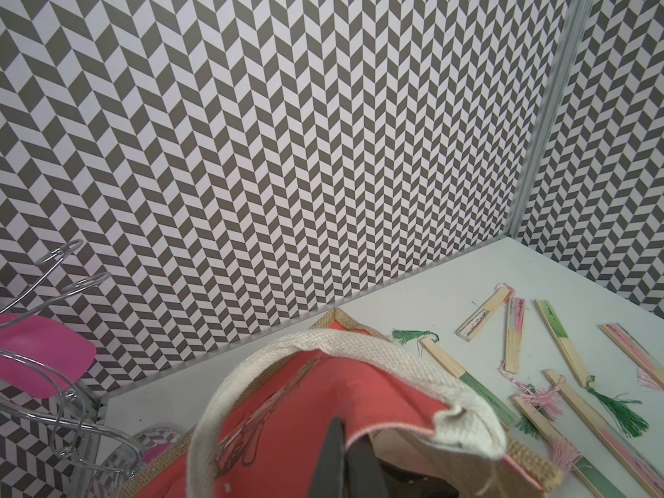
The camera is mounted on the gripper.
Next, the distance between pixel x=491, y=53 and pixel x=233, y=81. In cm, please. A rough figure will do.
52 cm.
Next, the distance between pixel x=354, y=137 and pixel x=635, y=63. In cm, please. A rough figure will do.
59 cm.
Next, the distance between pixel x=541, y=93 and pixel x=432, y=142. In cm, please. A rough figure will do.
34 cm.
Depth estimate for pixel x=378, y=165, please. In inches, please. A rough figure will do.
24 in.
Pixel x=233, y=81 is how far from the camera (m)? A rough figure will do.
0.43 m.
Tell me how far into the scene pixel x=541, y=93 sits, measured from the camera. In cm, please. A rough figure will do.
71 cm.
